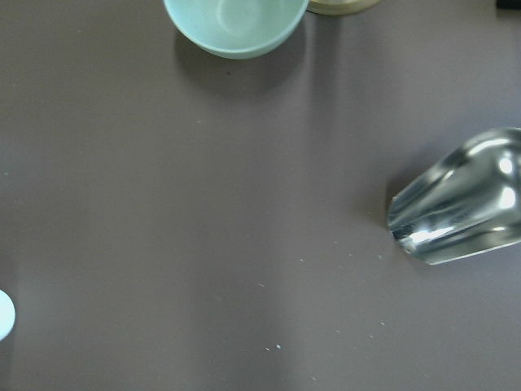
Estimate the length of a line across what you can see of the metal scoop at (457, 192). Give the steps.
Physical span: about 9.3 cm
Edges: (448, 155), (474, 254)
Span in the image = sqrt((474 - 448)^2 + (254 - 155)^2) = 102 px
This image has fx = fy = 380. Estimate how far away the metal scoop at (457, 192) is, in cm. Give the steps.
Distance from the camera = focal length * physical span / span in the image = 380 * 9.3 / 102 = 34.6 cm
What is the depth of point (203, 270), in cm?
37.3
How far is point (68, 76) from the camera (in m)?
0.40
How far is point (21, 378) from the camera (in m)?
0.38
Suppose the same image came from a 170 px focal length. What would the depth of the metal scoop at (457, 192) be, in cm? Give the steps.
Distance from the camera = focal length * physical span / span in the image = 170 * 9.3 / 102 = 15.5 cm
